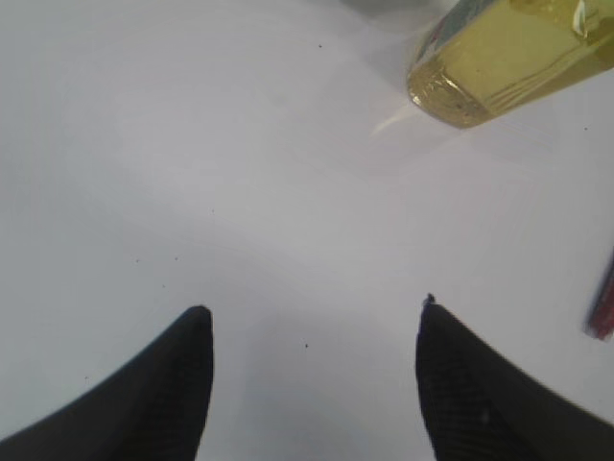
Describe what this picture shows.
Two dark, blurry gripper fingers reach in from the bottom over a pale, speckled surface, with a yellow see-through container at the top right and part of a dark red object at the right edge.
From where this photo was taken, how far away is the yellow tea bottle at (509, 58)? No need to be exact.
226 mm
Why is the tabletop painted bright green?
The tabletop isn't green; it is a pale greyish white.
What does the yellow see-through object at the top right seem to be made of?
It seems to be made of clear plastic, with a yellow tint.
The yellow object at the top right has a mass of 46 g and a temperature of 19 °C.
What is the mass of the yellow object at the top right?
46 g
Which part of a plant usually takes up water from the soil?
The roots
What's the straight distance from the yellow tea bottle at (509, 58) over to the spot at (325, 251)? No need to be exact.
147 mm
